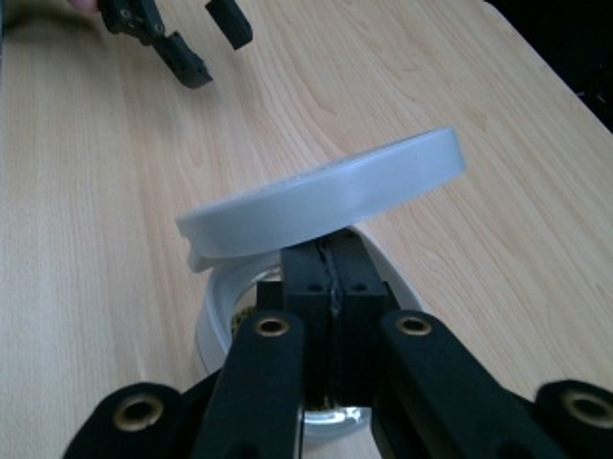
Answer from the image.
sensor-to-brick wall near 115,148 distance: can't see any brick wall
depth of pixel 575,69: 40.5 inches
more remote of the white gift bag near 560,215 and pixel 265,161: not in this picture
